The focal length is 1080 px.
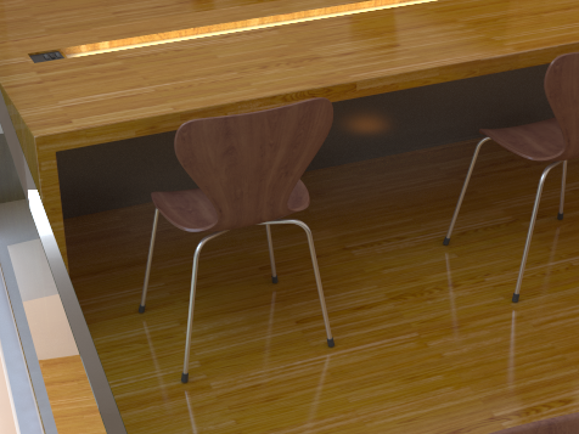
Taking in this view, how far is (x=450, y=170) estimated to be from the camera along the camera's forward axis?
383cm

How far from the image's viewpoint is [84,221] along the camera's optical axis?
3478 millimetres

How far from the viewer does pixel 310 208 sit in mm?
3569

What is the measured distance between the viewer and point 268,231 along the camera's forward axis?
303 cm

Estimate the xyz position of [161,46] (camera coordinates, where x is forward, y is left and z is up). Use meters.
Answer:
(3.14, 0.37, 0.49)

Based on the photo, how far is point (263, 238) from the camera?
11.1ft

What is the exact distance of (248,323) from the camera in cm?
294

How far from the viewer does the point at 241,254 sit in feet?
10.8

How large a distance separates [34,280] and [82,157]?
1.47 metres

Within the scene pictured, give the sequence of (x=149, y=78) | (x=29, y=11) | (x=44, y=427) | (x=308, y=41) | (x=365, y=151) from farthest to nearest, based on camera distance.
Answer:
1. (x=29, y=11)
2. (x=365, y=151)
3. (x=308, y=41)
4. (x=149, y=78)
5. (x=44, y=427)

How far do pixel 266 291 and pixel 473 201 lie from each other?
0.88 metres

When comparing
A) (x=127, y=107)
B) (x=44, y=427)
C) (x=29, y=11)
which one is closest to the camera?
(x=44, y=427)

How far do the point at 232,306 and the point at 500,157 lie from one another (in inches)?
53.1

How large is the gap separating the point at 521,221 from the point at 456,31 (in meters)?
0.65

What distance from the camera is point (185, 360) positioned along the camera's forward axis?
2.67m

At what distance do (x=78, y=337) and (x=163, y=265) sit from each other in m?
1.74

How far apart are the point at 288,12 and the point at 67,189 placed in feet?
2.92

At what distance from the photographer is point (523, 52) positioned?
307 cm

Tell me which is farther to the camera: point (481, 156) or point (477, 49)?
point (481, 156)

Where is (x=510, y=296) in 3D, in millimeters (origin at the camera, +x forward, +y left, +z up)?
(3090, -612, -224)

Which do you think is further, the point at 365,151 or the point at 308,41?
the point at 365,151

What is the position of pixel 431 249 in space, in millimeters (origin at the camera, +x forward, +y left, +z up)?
(3326, -424, -102)

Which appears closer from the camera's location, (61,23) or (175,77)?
(175,77)
